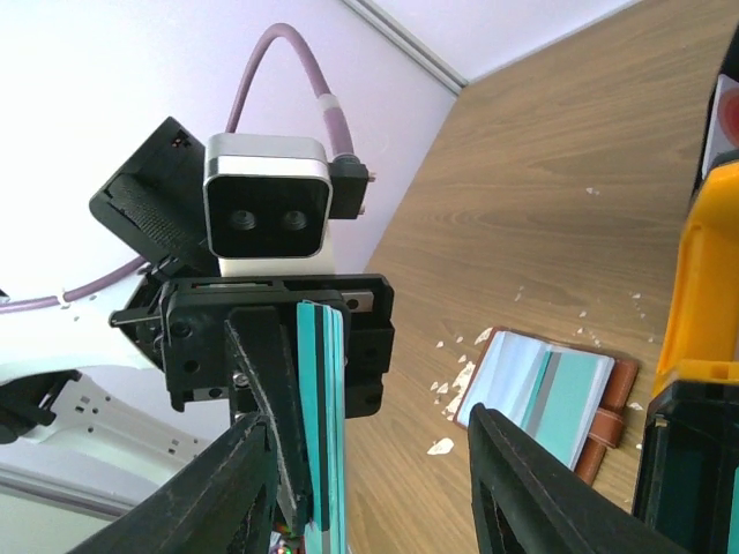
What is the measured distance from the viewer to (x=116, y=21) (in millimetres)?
697

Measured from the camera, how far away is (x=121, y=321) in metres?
0.273

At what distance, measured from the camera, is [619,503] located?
280 millimetres

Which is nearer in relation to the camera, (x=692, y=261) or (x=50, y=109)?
(x=692, y=261)

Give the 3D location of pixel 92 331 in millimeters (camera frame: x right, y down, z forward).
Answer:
(-190, 36, 306)

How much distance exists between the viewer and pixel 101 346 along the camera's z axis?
0.313 meters

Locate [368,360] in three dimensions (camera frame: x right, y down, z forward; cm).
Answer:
(-0.1, 4.0, 22.0)

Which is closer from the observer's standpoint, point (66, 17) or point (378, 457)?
point (378, 457)

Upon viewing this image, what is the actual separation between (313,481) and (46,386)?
41.6 centimetres

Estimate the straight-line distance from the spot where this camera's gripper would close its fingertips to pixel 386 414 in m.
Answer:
0.475

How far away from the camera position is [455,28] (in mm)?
758

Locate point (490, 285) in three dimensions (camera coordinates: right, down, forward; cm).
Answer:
(13.2, 0.8, 50.1)

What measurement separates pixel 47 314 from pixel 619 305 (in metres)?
0.427

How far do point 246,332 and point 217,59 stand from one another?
74.1 cm

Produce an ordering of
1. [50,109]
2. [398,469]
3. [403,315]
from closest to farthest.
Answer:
[398,469], [403,315], [50,109]

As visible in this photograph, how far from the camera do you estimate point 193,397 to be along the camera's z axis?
0.205 metres

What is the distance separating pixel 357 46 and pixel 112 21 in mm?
405

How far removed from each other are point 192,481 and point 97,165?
795mm

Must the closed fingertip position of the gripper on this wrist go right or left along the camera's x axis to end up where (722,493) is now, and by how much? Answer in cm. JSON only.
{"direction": "right", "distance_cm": 18.2}

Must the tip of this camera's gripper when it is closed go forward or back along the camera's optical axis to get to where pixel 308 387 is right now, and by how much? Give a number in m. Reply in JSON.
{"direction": "forward", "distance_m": 0.046}

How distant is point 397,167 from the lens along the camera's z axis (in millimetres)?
898

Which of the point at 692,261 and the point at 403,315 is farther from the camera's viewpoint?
the point at 403,315

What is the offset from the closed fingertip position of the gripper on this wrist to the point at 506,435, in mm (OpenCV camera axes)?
(23, -6, -18)

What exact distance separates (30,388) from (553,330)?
0.476 meters

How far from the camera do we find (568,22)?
0.618 m

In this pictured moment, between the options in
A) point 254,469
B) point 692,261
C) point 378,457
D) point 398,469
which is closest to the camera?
point 254,469

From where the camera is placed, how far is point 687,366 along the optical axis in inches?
8.25
